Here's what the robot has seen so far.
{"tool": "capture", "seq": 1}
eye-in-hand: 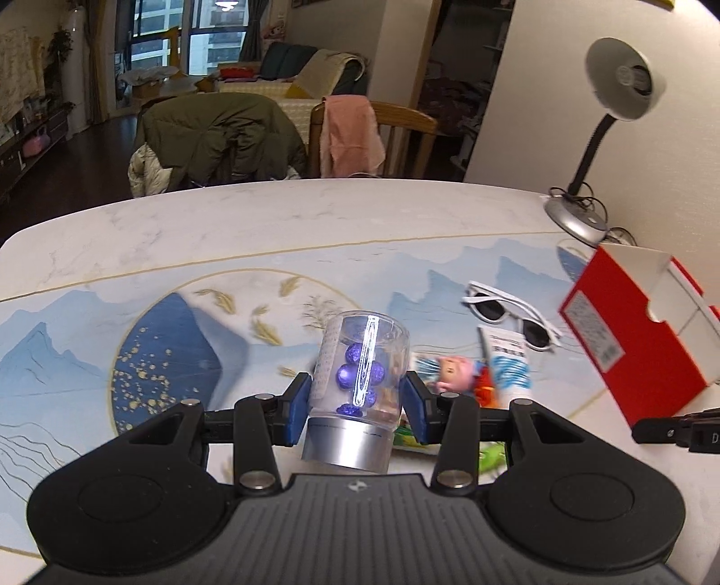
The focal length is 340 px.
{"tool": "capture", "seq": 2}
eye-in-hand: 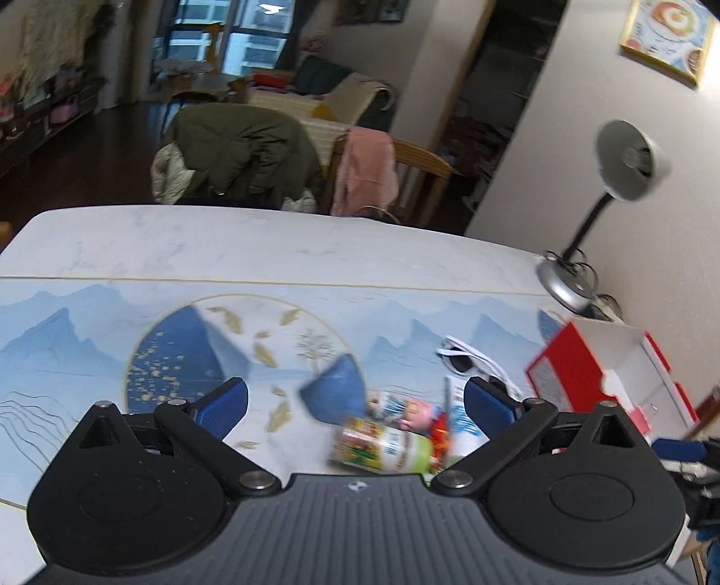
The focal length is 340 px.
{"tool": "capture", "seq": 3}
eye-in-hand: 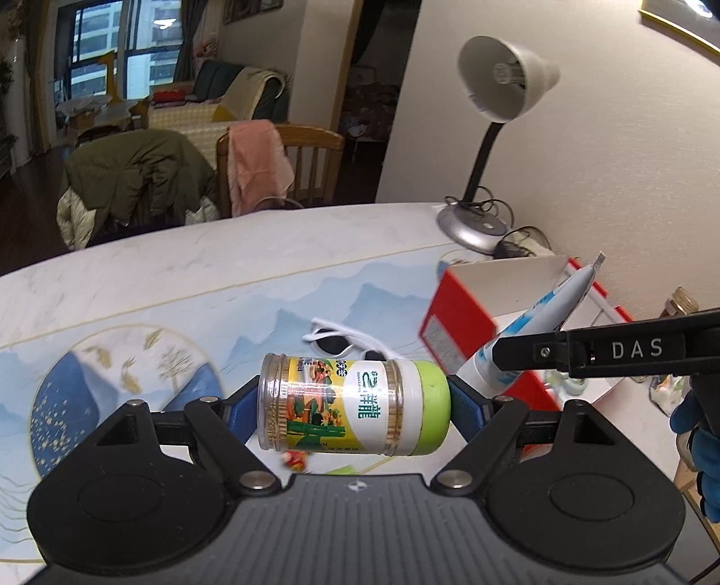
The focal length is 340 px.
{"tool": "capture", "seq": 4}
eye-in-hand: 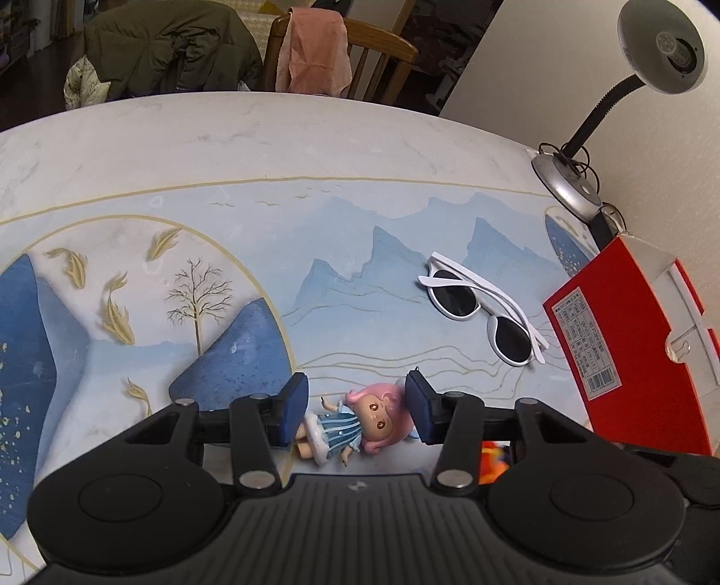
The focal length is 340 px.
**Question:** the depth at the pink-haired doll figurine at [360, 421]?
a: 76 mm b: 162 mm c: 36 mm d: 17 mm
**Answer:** b

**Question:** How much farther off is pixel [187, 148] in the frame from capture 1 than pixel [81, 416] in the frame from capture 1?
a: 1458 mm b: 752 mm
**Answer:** b

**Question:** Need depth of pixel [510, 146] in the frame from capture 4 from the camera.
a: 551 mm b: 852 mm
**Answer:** a

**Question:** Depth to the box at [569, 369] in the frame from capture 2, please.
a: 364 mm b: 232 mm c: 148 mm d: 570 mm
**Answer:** a

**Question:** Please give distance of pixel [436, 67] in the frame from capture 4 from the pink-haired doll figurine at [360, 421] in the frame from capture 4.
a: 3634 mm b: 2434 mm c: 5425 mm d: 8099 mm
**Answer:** a

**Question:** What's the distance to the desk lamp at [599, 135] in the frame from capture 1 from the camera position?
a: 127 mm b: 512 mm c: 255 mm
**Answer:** b

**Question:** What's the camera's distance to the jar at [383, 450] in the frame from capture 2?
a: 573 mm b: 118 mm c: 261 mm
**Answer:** c

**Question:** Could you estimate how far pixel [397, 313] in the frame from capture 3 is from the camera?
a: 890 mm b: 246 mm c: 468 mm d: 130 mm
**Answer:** c

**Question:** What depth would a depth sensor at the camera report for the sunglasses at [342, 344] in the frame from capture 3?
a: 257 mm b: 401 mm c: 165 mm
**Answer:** b

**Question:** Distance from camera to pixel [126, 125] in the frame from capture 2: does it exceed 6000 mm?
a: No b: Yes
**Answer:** a

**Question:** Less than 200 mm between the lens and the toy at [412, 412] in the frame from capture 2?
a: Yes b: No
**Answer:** b

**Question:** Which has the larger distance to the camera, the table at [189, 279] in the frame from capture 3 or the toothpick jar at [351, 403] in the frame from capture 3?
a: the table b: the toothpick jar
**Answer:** a

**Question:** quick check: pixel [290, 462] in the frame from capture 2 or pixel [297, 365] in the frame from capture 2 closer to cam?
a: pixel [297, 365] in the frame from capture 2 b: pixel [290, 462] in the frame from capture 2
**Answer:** b

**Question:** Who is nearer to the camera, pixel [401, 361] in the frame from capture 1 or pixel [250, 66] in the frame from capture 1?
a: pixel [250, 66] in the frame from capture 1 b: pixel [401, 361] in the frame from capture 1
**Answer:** b

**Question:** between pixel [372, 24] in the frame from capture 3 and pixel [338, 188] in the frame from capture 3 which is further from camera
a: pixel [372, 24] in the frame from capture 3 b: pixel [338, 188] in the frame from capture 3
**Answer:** a

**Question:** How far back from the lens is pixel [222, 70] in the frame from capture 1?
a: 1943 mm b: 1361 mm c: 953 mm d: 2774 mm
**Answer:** d

